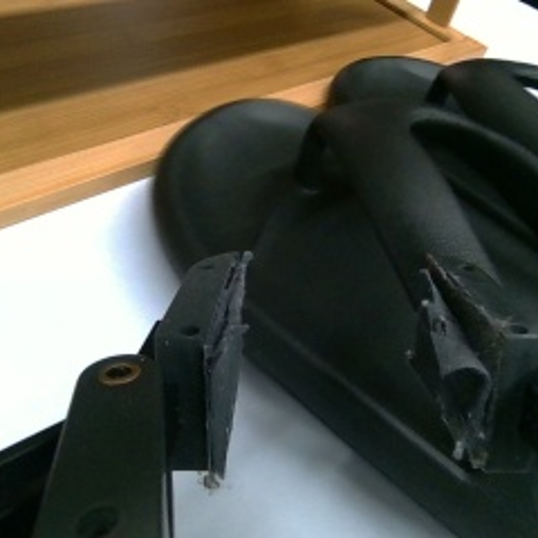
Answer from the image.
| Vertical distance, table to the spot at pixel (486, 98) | 50 millimeters |
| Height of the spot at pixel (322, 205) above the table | 19 millimeters |
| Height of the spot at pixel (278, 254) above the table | 16 millimeters |
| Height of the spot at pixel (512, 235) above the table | 18 millimeters |
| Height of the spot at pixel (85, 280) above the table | 0 millimeters |
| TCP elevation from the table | 66 millimeters |
